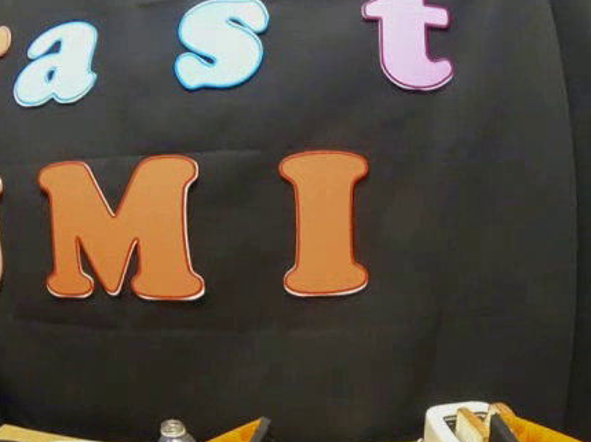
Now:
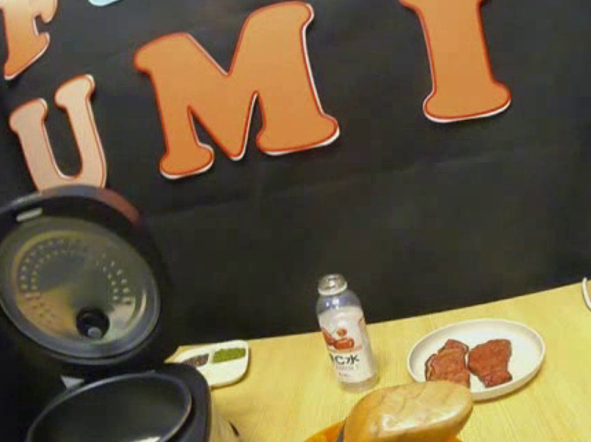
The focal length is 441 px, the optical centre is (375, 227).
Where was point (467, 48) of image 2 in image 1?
[334, 228]
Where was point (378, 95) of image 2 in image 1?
[245, 261]
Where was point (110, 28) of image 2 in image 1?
[26, 133]
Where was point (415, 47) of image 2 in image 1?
[286, 220]
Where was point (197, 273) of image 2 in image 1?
[70, 380]
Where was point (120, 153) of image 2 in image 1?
[15, 259]
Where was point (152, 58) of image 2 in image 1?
[53, 180]
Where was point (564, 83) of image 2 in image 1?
[422, 262]
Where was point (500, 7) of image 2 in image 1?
[376, 185]
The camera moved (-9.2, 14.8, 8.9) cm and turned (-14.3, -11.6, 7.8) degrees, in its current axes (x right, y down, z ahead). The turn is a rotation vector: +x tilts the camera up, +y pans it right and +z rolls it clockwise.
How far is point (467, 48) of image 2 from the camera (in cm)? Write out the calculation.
Match in image 1: (334, 228)
Lens distortion: too large to triangulate
Depth ≈ 72.5 cm
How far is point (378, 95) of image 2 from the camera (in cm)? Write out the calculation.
Match in image 1: (245, 261)
Lens distortion: too large to triangulate
Depth ≈ 75.6 cm
